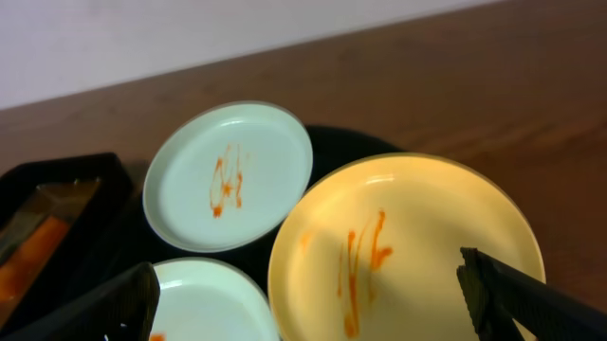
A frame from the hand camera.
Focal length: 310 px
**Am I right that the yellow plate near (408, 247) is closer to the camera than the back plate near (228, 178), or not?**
Yes

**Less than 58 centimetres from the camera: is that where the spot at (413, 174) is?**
Yes

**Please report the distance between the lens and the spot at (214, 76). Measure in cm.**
About 53.8 centimetres

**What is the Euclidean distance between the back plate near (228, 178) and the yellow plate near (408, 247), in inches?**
About 7.6 inches

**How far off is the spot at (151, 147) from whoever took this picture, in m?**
About 0.435 metres

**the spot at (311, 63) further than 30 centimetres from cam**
Yes

